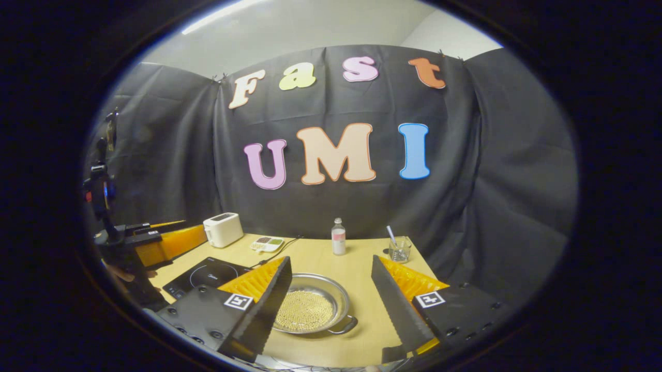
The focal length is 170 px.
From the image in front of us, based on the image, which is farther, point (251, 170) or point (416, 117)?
point (251, 170)

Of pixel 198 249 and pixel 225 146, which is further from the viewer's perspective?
pixel 225 146

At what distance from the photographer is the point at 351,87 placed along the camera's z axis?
0.691 metres

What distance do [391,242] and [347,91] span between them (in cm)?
84.4

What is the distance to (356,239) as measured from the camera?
0.855 metres

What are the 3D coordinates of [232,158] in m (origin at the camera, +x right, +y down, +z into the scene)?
(-0.625, -0.229, 0.894)

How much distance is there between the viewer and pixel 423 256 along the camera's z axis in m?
0.805

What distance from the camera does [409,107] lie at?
2.155 ft

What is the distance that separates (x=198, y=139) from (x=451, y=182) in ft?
5.069

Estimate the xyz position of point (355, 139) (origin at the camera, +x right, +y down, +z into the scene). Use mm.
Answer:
(113, -280, 750)

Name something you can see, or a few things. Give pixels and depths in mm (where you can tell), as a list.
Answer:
- cable [264,262]
- black induction cooktop [204,274]: 395 mm

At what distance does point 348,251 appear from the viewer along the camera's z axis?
0.730 meters

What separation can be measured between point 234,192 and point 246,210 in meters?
0.152

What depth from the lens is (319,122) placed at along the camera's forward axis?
2.510 ft

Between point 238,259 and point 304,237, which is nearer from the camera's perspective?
point 238,259

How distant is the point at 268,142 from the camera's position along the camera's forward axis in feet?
2.736

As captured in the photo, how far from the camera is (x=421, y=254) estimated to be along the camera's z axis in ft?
2.639

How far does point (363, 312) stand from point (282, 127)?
3.196 ft
